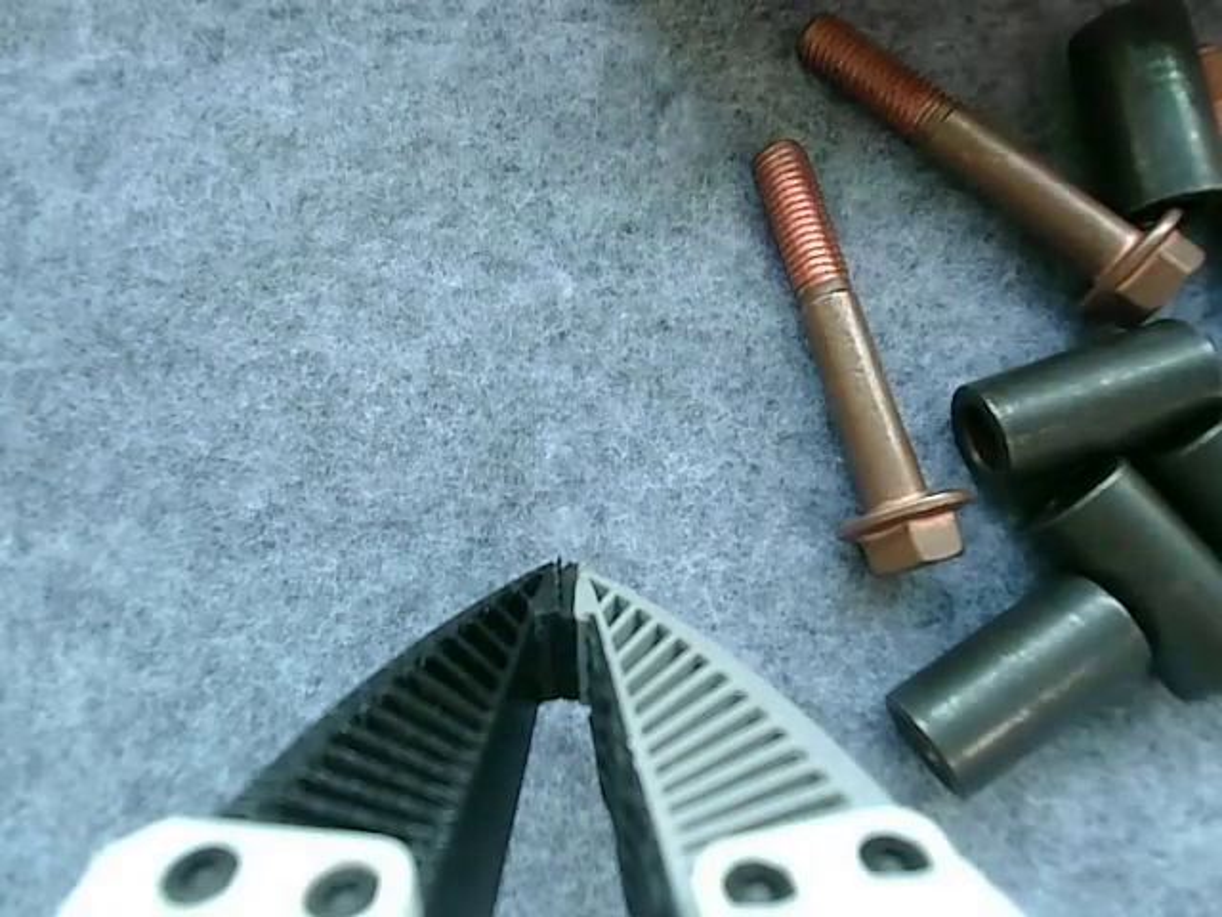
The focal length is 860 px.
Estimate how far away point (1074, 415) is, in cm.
12.1
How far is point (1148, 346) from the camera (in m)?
0.123
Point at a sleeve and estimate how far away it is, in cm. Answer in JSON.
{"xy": [1022, 681], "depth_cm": 11.6}
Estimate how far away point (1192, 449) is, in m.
0.118
